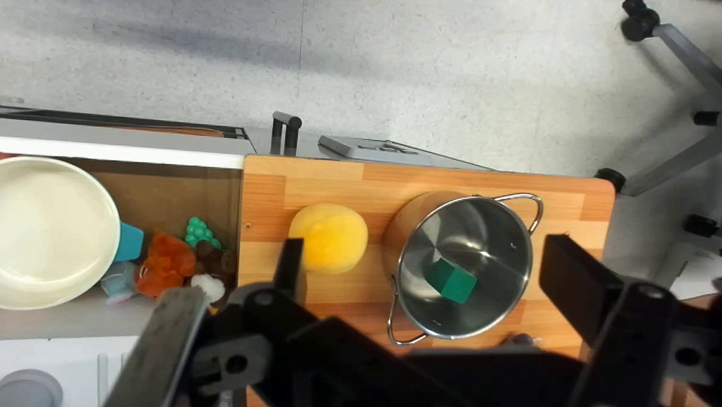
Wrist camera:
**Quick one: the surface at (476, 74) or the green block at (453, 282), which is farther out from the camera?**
The surface at (476, 74)

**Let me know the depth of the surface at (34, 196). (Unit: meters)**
0.383 m

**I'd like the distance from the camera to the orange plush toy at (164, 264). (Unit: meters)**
0.409 m

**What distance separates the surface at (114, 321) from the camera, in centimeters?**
39.0 cm

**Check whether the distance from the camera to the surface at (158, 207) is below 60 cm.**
Yes

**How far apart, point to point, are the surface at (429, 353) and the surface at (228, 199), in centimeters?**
39.5 cm

